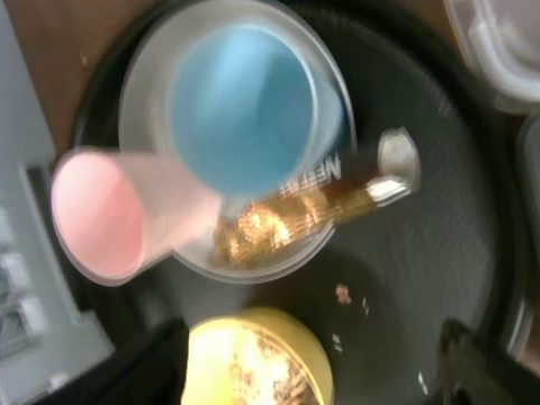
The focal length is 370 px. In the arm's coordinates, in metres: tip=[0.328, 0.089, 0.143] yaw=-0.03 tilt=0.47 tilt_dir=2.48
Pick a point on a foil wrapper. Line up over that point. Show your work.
Foil wrapper: at (285, 217)
Spot straight below the gripper: (401, 221)
Offset right in the picture ≈ -0.066 m
Offset up in the picture ≈ 0.004 m
Picture right, in the arm's axes = (cos(yaw), sin(yaw)) = (cos(-0.03), sin(-0.03)) = (1.000, -0.030)
Picture up, in the arm's axes = (-sin(yaw), cos(yaw)) = (0.030, 1.000)
Move = offset right × picture right + offset up × picture up = -0.066 × (1.000, -0.030) + 0.004 × (0.030, 1.000) = (-0.066, 0.006) m
New position = tip + move = (0.328, 0.089) + (-0.066, 0.006) = (0.262, 0.095) m
Length of the move = √((-0.066)² + 0.006²) = 0.066 m
Lined up already (within 0.02 m)? 0.066 ≥ 0.02, so no
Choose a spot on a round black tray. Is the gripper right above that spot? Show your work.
Round black tray: at (430, 263)
Spot straight below the gripper: (401, 221)
Offset right in the picture ≈ 0.019 m
Offset up in the picture ≈ -0.025 m
Picture right, in the arm's axes = (cos(yaw), sin(yaw)) = (cos(-0.03), sin(-0.03)) = (1.000, -0.030)
Picture up, in the arm's axes = (-sin(yaw), cos(yaw)) = (0.030, 1.000)
Move = offset right × picture right + offset up × picture up = 0.019 × (1.000, -0.030) + (-0.025) × (0.030, 1.000) = (0.018, -0.026) m
New position = tip + move = (0.328, 0.089) + (0.018, -0.026) = (0.346, 0.063) m
Length of the move = √(0.018² + (-0.026)²) = 0.032 m
Lined up (within 0.02 m)? 0.032 ≥ 0.02, so no
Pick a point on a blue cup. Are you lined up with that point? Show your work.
Blue cup: at (258, 111)
Spot straight below the gripper: (401, 221)
Offset right in the picture ≈ -0.055 m
Offset up in the picture ≈ 0.063 m
Picture right, in the arm's axes = (cos(yaw), sin(yaw)) = (cos(-0.03), sin(-0.03)) = (1.000, -0.030)
Picture up, in the arm's axes = (-sin(yaw), cos(yaw)) = (0.030, 1.000)
Move = offset right × picture right + offset up × picture up = -0.055 × (1.000, -0.030) + 0.063 × (0.030, 1.000) = (-0.053, 0.065) m
New position = tip + move = (0.328, 0.089) + (-0.053, 0.065) = (0.275, 0.154) m
Length of the move = √((-0.053)² + 0.065²) = 0.084 m
Lined up (within 0.02 m)? 0.084 ≥ 0.02, so no
